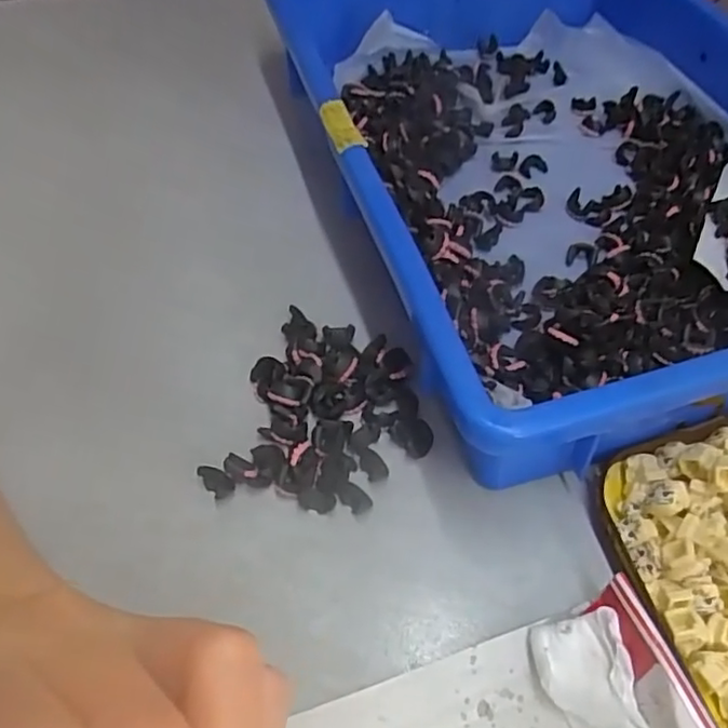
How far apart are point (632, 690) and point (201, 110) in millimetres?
428

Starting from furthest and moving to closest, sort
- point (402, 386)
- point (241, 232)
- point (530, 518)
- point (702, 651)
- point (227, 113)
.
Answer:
point (227, 113), point (241, 232), point (402, 386), point (530, 518), point (702, 651)

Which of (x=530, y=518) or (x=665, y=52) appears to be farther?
(x=665, y=52)

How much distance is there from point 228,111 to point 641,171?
0.266 meters

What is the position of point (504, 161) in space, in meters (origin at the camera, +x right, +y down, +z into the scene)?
(0.085, -0.117, 0.407)

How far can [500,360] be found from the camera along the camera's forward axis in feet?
0.964

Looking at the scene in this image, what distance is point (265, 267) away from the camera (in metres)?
0.374

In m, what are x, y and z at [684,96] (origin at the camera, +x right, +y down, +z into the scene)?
(0.194, -0.159, 0.407)

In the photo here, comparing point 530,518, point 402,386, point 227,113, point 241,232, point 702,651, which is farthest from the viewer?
point 227,113

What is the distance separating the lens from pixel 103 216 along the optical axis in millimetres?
402

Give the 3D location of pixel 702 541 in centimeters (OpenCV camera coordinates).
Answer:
(12.6, 6.6, 23.1)

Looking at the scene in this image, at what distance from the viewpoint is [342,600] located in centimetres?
24.7

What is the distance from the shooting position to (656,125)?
402 millimetres

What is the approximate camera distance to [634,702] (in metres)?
0.205

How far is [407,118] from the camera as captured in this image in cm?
42.0

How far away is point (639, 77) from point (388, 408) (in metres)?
0.286

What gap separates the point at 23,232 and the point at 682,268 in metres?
0.343

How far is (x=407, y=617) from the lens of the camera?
0.788 feet

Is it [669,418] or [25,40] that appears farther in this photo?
[25,40]

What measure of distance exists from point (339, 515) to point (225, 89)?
33.6cm

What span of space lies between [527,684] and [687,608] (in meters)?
0.063

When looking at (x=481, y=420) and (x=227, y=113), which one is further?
(x=227, y=113)

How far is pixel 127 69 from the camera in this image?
19.83 inches
